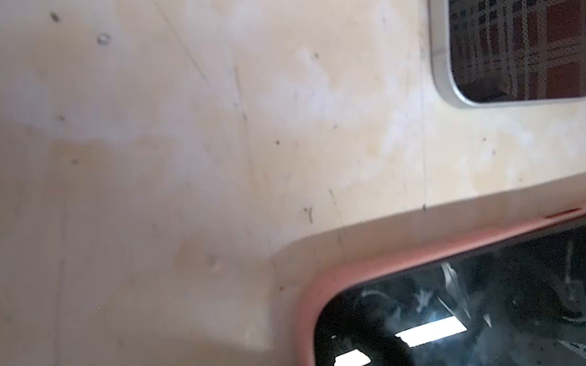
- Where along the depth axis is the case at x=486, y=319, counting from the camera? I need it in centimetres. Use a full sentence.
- Along the camera's viewing axis, the case at x=486, y=319 is 10.0cm out.
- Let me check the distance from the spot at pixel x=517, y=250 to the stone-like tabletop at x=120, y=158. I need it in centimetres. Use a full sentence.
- From the spot at pixel x=517, y=250 to the stone-like tabletop at x=120, y=158 it is 10.8cm.
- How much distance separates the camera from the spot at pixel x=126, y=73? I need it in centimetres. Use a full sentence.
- The z-distance from the camera to the spot at pixel x=126, y=73 is 8.5cm.
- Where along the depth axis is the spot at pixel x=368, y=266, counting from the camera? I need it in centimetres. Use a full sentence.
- The camera depth at the spot at pixel x=368, y=266 is 9.7cm.
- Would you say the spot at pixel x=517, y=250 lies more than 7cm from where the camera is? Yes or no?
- Yes
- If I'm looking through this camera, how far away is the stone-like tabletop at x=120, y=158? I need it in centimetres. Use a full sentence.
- The stone-like tabletop at x=120, y=158 lies at roughly 8.5cm from the camera.
